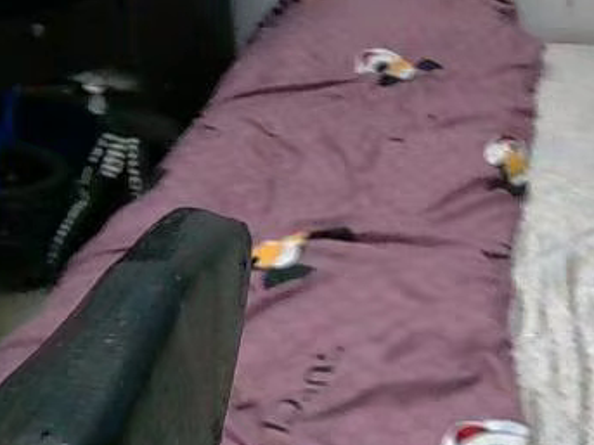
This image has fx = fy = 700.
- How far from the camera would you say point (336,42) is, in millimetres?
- Around 1133mm.
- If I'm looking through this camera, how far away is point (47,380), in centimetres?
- The camera is 6.5cm from point (47,380).
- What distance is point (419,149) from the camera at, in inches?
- It's about 34.6in away.
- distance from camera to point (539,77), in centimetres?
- The depth is 112.2cm.
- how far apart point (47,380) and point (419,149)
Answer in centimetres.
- That's roughly 84.1cm.
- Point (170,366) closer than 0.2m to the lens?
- yes
